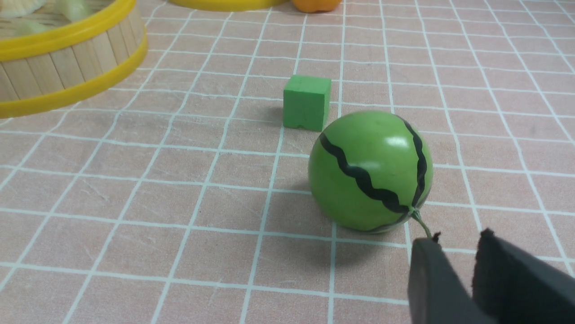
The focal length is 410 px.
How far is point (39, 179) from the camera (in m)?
0.309
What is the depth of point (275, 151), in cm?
33.5
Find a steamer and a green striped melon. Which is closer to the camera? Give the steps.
Steamer: pixel (58, 62), depth: about 35.9 cm
Green striped melon: pixel (371, 171), depth: about 22.3 cm
Compare the depths: 22.3 < 35.9
Closer: green striped melon
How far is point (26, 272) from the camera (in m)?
0.250
